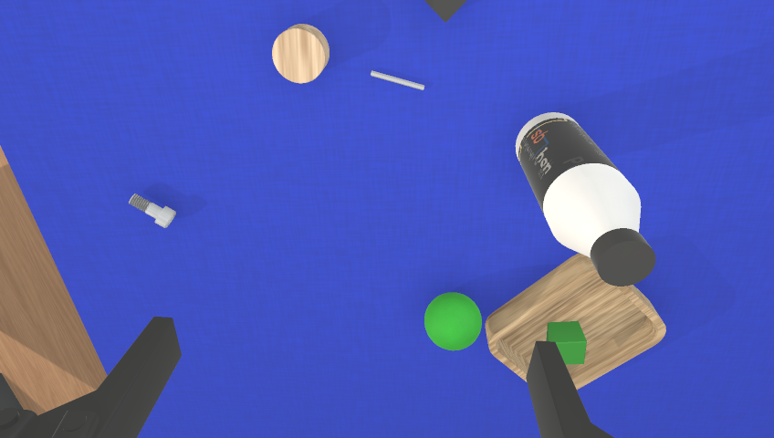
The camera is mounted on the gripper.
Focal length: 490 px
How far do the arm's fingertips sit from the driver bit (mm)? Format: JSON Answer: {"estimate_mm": 296}
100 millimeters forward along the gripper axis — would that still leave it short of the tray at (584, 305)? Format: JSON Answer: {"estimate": true}
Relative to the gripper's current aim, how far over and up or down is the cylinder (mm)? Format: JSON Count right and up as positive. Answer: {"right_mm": -68, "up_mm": 23}
